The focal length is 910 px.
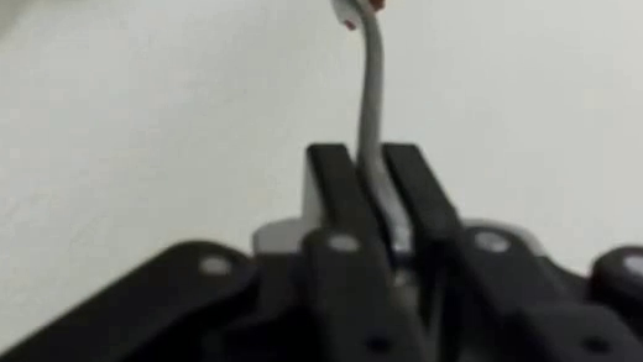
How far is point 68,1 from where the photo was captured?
20.17 inches

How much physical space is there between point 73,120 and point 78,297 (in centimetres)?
10.4

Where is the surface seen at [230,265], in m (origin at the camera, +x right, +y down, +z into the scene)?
(-0.012, 0.011, 0.121)

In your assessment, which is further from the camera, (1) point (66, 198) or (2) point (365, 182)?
(1) point (66, 198)

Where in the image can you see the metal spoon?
(371, 82)

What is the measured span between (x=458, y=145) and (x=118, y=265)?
0.189 meters

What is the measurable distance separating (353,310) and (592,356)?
0.025 metres

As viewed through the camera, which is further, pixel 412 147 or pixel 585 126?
pixel 585 126

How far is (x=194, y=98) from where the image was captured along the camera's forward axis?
0.481m

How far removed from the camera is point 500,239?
134 mm

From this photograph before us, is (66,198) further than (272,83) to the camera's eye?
No

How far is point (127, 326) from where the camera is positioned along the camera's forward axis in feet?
0.347

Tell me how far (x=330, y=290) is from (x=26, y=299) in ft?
1.029

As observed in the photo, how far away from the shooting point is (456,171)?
1.568ft

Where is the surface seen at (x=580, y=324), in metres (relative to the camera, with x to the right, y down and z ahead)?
(0.028, 0.016, 0.107)

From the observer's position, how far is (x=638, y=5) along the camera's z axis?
579 mm

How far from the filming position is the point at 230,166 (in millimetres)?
456

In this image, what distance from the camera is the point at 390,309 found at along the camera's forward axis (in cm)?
10.7
